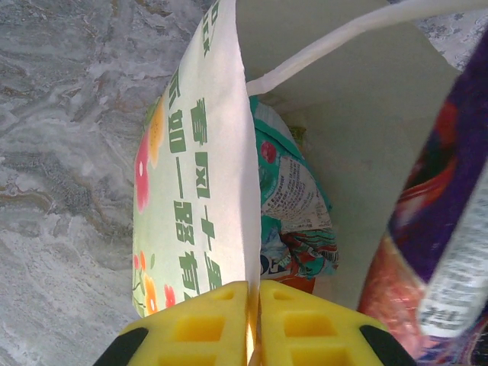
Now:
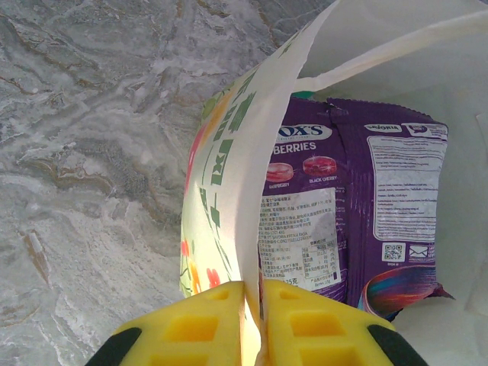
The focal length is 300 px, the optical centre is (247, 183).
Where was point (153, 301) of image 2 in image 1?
[105, 317]
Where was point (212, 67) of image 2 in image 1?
[155, 69]
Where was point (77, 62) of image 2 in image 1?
[0, 69]
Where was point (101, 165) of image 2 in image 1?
[36, 180]
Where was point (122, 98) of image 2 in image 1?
[56, 107]
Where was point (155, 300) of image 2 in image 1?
[106, 316]
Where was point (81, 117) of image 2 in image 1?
[9, 129]
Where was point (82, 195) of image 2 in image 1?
[17, 214]
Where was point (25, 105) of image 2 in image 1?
out of view
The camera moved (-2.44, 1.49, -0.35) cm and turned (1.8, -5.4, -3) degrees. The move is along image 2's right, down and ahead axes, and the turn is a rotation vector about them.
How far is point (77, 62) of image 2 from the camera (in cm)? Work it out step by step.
Match in image 1: (0, 69)
Lens distortion: small
Without the rotation = (0, 69) rotated by (-1.8, 5.4, 3) degrees = (52, 76)
Shift in x = 52 − 77 = -25 px
Pixels from centre = 52 − 247 = -195 px
Depth = (focal length × move right − pixels from centre × move ahead) ÷ shift = (300 × (-2.44) − (-195) × (-0.35)) ÷ (-25) = (-732 − 68.25) ÷ (-25) = -800.25 ÷ (-25) = 32.0 cm
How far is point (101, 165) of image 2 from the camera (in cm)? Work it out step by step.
Match in image 1: (36, 180)
Lens distortion: small
Without the rotation = (36, 180) rotated by (-1.8, 5.4, 3) degrees = (76, 180)
Shift in x = 76 − 101 = -25 px
Pixels from centre = 76 − 247 = -171 px
Depth = (focal length × move right − pixels from centre × move ahead) ÷ shift = (300 × (-2.44) − (-171) × (-0.35)) ÷ (-25) = (-732 − 59.85) ÷ (-25) = -791.85 ÷ (-25) = 31.7 cm
